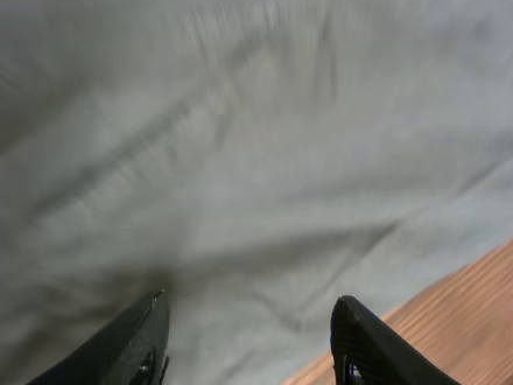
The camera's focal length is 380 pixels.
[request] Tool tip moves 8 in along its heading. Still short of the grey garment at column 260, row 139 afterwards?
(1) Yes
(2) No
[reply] 2
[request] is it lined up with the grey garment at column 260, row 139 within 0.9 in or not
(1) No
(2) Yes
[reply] 2
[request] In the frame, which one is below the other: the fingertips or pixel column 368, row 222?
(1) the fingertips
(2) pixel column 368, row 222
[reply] 1
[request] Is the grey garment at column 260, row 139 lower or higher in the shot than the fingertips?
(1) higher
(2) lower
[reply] 1
